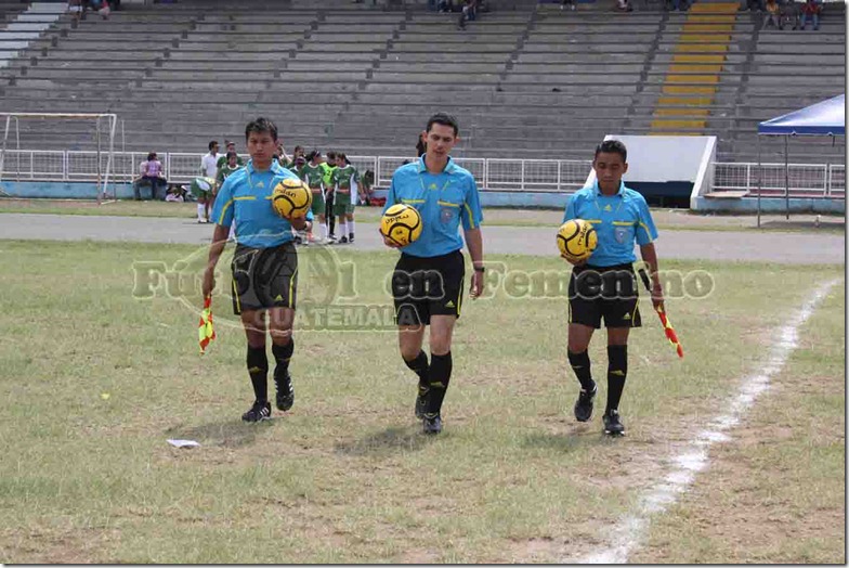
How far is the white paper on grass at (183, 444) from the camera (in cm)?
802.3
